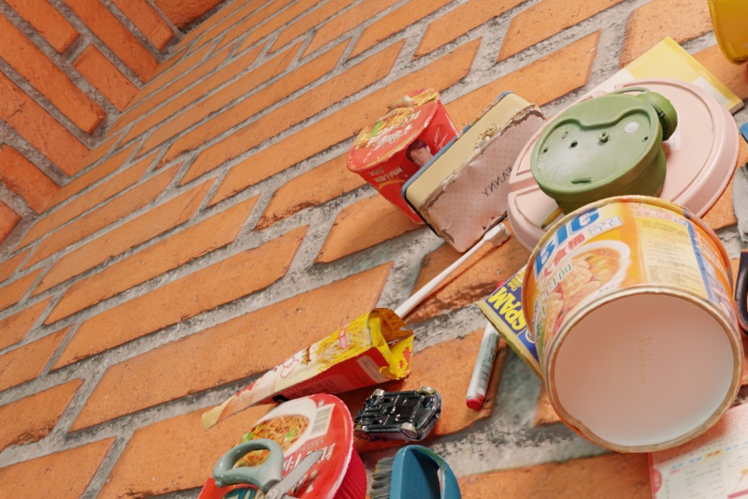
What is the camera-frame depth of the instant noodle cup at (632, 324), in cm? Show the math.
Edges: (632, 196), (632, 452)
Real size across the view ≈ 16.9 cm
Size in the image = 452 − 196 = 256 px
Focal length ≈ 860 px
Depth = focal length × real size ÷ size in the image = 860 × 16.9 ÷ 256 = 56.8 cm
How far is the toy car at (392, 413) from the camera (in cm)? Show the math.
Edges: (355, 415), (440, 415)
Real size across the view ≈ 7.8 cm
Size in the image = 440 − 355 = 85 px
Depth = focal length × real size ÷ size in the image = 860 × 7.8 ÷ 85 = 78.9 cm
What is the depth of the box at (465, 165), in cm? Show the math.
Edges: (426, 225), (542, 113)
Real size across the view ≈ 17.4 cm
Size in the image = √((542 − 426)² + (225 − 113)²) = 161 px
Depth = focal length × real size ÷ size in the image = 860 × 17.4 ÷ 161 = 92.9 cm
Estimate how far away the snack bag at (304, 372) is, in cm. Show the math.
Edges: (202, 417), (411, 363)
Real size across the view ≈ 21.9 cm
Size in the image = √((411 − 202)² + (417 − 363)²) = 216 px
Depth = focal length × real size ÷ size in the image = 860 × 21.9 ÷ 216 = 87.2 cm
